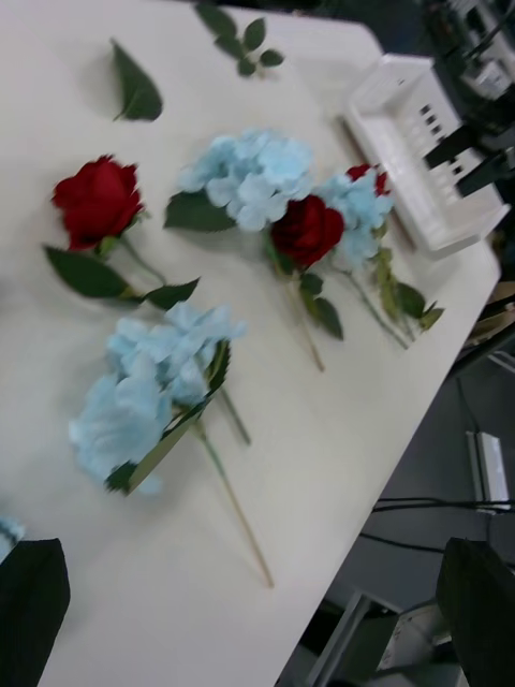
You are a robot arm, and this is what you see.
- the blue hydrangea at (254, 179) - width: 109 mm
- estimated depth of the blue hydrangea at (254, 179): 450 mm
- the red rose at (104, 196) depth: 354 mm
